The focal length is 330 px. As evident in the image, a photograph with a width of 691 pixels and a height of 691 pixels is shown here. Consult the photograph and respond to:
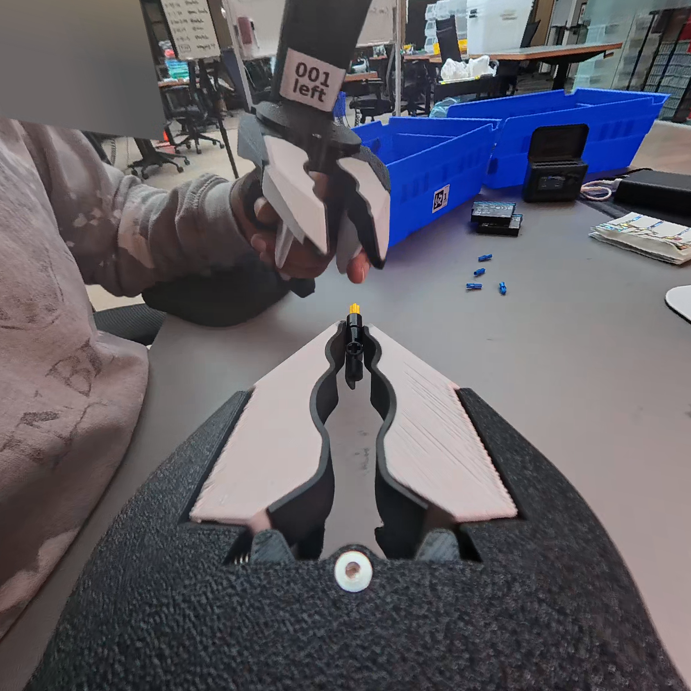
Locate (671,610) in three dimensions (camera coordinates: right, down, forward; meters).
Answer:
(0.147, 0.119, 0.136)

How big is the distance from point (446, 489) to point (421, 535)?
12 mm

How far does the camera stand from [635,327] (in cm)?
27.6

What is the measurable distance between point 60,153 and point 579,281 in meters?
0.510

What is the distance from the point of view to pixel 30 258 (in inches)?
8.44

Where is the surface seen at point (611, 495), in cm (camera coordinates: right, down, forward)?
(15.1, 8.6, 17.6)

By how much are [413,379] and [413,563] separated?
0.181ft

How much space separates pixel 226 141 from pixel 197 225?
98.69 inches

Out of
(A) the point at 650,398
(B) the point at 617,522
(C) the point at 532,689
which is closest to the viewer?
(C) the point at 532,689

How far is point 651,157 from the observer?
9.290 feet

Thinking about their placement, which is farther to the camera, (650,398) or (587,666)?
(650,398)

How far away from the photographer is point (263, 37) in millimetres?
1954

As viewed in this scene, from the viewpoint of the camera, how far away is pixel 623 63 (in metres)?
4.197

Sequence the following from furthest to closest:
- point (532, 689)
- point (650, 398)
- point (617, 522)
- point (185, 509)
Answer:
point (650, 398) > point (617, 522) > point (185, 509) > point (532, 689)

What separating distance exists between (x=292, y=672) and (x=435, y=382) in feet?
0.240

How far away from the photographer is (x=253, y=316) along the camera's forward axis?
35.5 cm

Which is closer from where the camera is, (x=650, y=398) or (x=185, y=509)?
(x=185, y=509)

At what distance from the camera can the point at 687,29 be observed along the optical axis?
351.0cm

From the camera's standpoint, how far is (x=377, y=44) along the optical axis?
2.036 metres

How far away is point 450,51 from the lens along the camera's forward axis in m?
2.776

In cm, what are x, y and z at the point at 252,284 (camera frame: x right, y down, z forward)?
(-10.3, -6.7, 38.1)

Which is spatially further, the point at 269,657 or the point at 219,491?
the point at 219,491

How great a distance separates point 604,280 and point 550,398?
19.2 centimetres
